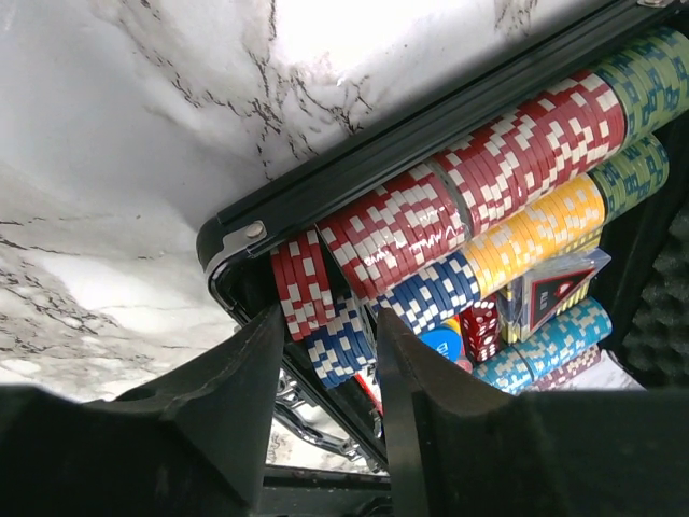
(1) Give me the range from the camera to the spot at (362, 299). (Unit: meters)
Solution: 0.152 meters
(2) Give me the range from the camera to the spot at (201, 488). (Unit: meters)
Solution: 0.068 meters
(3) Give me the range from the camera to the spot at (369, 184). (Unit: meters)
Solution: 0.136 meters
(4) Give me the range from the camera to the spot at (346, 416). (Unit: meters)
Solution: 0.230 meters
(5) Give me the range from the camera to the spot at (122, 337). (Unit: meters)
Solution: 0.177 meters
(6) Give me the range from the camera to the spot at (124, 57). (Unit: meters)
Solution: 0.116 meters
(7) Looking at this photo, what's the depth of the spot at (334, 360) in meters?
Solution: 0.174 meters
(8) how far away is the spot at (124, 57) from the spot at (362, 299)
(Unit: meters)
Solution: 0.104 meters
